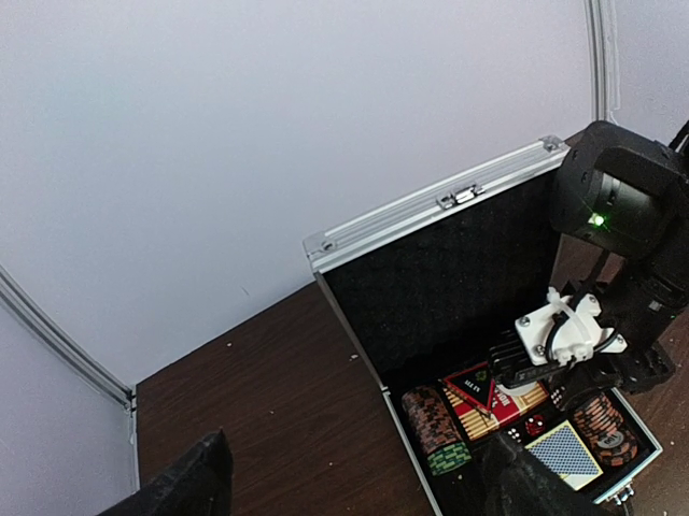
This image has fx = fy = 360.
The estimated distance from the surface at (404, 420) to the case at pixel (451, 269) is 0.166 m.
Comparing how far the surface at (575, 312) and the case at pixel (451, 269) are from the camera, the farther is the case at pixel (451, 269).
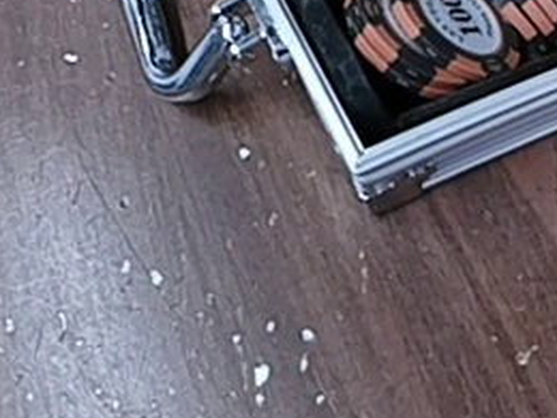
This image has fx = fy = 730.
The estimated distance from the surface at (468, 123) to the surface at (504, 371) is 0.061 m.
Comparing how far the surface at (191, 181) and the surface at (468, 123) are from the camera, the farther is the surface at (191, 181).
